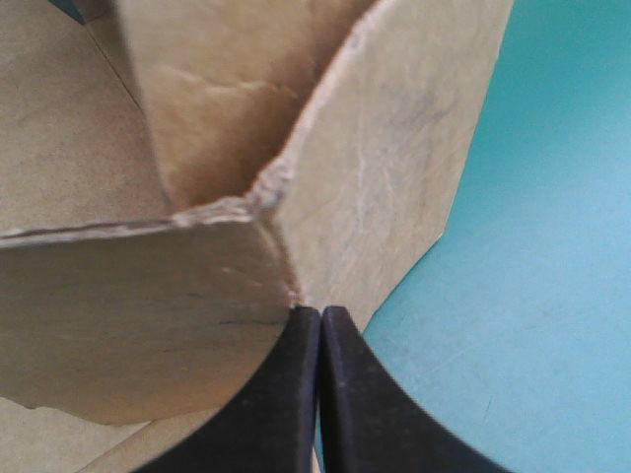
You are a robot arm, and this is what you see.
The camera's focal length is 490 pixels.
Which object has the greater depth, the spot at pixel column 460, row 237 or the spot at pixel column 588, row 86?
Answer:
spot at pixel column 588, row 86
